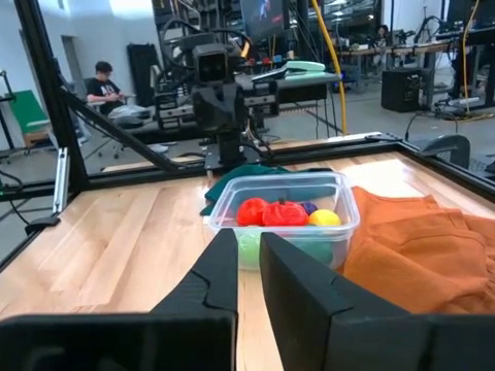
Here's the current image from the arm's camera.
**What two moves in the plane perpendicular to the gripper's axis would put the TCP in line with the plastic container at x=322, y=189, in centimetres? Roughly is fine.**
Right: 15 centimetres, then down: 12 centimetres.

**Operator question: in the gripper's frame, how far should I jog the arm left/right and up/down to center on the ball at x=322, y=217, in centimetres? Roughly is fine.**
Right: 13 centimetres, then down: 13 centimetres.

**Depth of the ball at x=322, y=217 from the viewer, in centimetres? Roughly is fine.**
~42 centimetres.

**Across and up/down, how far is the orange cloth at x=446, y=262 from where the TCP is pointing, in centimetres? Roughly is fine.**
Right: 21 centimetres, then down: 12 centimetres.

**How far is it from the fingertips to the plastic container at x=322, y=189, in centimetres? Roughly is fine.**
~42 centimetres.

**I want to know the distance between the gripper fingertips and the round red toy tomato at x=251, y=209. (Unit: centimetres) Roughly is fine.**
~35 centimetres.

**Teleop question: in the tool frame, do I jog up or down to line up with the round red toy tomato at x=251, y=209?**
Down.

